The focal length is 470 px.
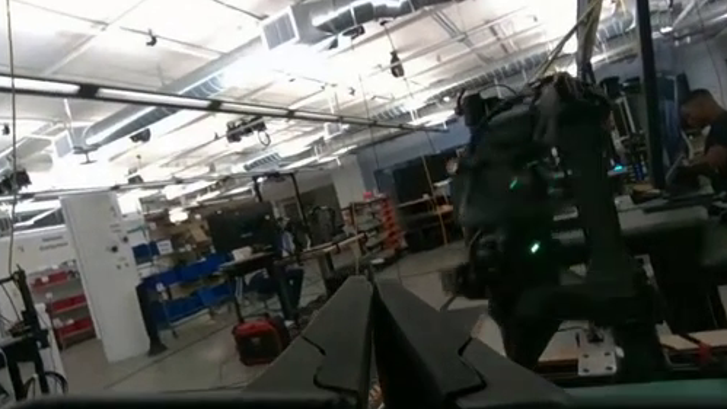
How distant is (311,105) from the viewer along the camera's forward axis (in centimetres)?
556.9

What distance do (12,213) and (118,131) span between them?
1.448 metres

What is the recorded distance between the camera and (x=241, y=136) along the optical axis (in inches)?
219.22

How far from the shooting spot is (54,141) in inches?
200.29

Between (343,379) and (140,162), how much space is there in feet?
19.814

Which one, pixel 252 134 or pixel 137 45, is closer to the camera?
pixel 137 45

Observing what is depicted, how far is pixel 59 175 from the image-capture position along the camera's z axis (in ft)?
16.603

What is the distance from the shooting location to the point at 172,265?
207.05 inches

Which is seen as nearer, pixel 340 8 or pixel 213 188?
pixel 340 8

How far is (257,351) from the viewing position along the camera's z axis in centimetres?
412.1

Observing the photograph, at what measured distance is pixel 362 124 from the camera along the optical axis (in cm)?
559.9

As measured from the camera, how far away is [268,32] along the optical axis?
13.380 feet

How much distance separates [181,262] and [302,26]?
2.990 m

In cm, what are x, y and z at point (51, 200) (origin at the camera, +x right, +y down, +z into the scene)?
(-351.4, -5.1, 503.4)

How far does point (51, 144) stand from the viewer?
5073 mm

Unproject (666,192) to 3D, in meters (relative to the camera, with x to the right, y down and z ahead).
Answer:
(0.798, -0.030, 1.301)

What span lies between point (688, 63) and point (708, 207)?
14.973 feet

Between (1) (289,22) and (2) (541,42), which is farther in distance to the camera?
(2) (541,42)

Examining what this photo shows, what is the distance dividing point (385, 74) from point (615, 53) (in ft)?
7.601

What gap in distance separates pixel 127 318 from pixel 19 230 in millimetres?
1531

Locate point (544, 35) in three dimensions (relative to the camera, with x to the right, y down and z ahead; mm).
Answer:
(1979, -1864, 5379)
